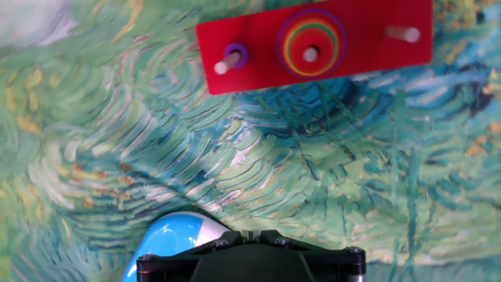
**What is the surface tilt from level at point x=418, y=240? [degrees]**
0 deg

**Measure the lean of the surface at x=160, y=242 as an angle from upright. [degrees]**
75 deg

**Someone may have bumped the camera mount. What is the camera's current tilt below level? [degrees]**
67 deg

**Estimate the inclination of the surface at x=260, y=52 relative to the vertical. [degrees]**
88 deg

